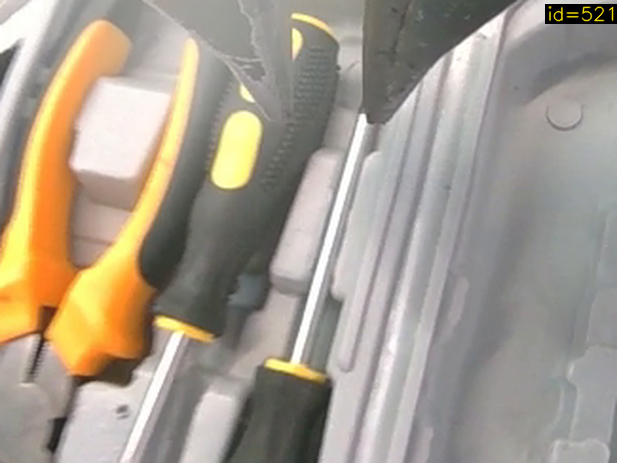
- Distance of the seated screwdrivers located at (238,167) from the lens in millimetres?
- 176 millimetres.
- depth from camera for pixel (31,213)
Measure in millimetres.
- Somewhere near 194 millimetres.
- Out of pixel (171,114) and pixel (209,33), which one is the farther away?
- Pixel (171,114) is deeper.
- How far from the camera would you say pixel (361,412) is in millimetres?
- Looks like 161 millimetres.
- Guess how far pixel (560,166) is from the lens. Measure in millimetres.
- Approximately 172 millimetres.
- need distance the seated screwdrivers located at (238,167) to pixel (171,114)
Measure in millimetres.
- About 29 millimetres apart.
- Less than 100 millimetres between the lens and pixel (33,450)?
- No
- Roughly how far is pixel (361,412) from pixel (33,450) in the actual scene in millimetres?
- approx 81 millimetres
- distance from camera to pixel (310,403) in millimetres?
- Looks like 164 millimetres.
